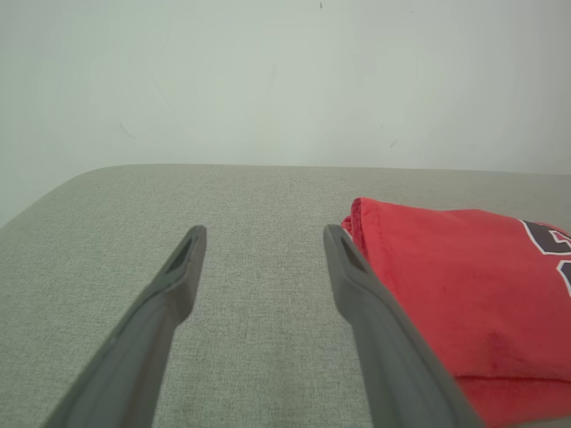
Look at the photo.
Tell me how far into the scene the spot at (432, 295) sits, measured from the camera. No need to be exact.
Estimated at 202 mm.
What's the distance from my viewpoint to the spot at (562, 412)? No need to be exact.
Close to 166 mm.
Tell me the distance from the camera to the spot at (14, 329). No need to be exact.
It's roughly 190 mm from the lens.
